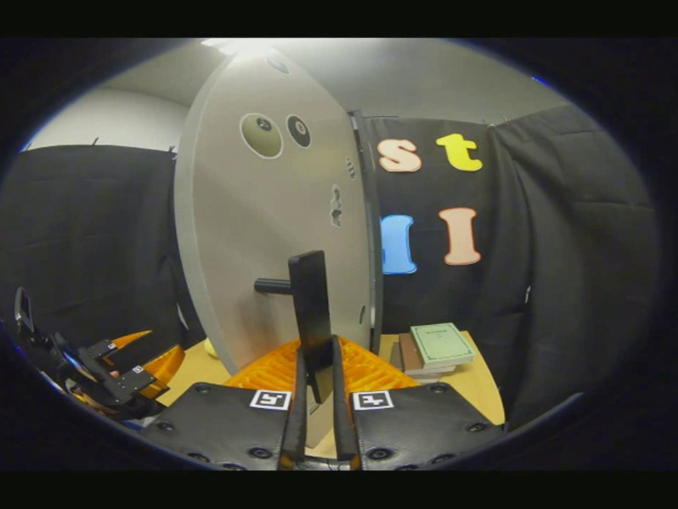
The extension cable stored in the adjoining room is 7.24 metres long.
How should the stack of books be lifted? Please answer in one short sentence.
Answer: The stack should be supported from beneath and kept level so that the books do not slide apart.
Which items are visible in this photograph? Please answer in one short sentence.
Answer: The photograph shows a grey panel with a black handle, large decorative letters, dark curtains, books on a table, and robotic grippers.
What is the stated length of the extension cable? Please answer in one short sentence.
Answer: The extension cable is stated to be 7.24 metres long.
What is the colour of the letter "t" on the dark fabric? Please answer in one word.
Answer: Yellow
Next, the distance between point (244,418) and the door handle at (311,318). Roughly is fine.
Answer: 3in
